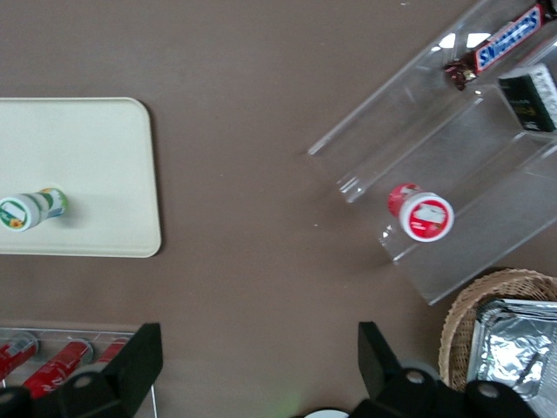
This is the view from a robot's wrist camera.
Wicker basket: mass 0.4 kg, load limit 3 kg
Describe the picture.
A black gripper is over a brown table with a pale tray holding a small bottle, clear trays with snacks and red cylindrical items, and a wicker basket with a foil package.
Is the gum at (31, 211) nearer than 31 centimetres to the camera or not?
No.
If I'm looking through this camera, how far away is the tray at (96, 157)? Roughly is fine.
From the viewpoint of this photo, the tray at (96, 157) is 55 centimetres away.
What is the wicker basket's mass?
0.4 kg
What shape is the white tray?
Rectangular with rounded corners
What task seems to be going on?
The gripper seems to be sorting or moving small packaged items between trays and a basket.
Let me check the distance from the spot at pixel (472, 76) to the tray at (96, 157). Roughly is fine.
The spot at pixel (472, 76) and the tray at (96, 157) are 58 centimetres apart.
